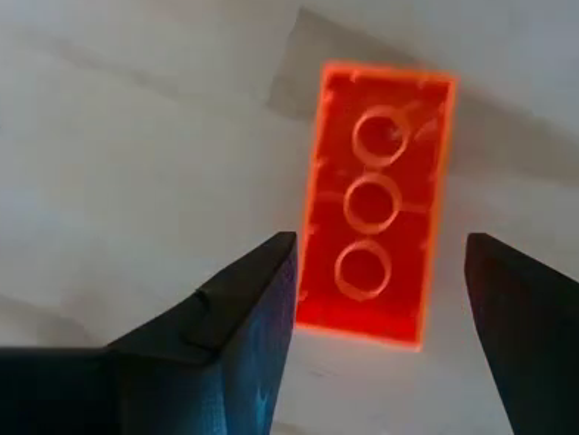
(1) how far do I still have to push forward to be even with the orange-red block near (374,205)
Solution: 0.4 in
